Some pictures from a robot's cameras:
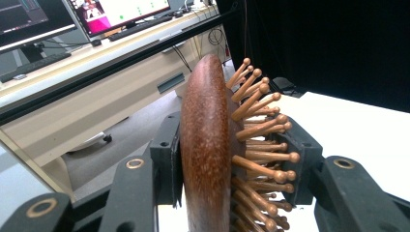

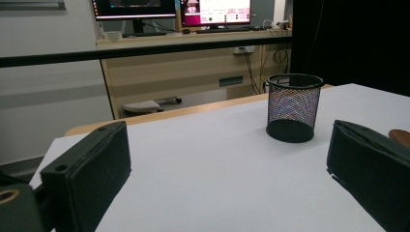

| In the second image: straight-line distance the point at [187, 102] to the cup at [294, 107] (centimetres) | 200.3 |
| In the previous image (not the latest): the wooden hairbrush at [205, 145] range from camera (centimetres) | 6.7 |
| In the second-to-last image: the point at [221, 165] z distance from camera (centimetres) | 6.5 |
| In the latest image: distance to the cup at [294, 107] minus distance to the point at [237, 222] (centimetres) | 11.3 |
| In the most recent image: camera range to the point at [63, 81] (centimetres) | 123.5 |
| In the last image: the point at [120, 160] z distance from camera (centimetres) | 8.2 |
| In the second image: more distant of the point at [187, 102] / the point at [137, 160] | point at [187, 102] |
